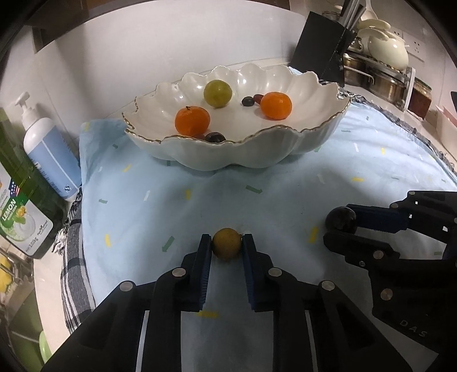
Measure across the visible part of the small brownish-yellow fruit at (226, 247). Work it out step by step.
Real size ≈ 2.2 cm
Edge pixels: (226, 227), (226, 260)
Size in pixels = 260 − 227 = 33 px
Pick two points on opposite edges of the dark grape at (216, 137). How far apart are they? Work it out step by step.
Real size ≈ 2.1 cm
Edge pixels: (204, 137), (224, 137)
Size in pixels = 224 − 204 = 20 px
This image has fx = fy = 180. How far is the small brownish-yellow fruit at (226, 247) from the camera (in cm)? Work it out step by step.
Depth = focal length × real size ÷ size in pixels = 180 × 2.2 ÷ 33 = 12.0 cm
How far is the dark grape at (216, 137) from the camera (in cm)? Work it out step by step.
Depth = focal length × real size ÷ size in pixels = 180 × 2.1 ÷ 20 = 18.9 cm
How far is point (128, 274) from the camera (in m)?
0.117
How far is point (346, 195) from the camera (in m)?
0.144
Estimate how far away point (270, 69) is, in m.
0.259
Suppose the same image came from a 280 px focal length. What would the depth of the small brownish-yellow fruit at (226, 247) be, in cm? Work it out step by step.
Depth = focal length × real size ÷ size in pixels = 280 × 2.2 ÷ 33 = 18.7 cm
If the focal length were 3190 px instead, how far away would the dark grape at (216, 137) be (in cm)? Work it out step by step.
Depth = focal length × real size ÷ size in pixels = 3190 × 2.1 ÷ 20 = 334.9 cm
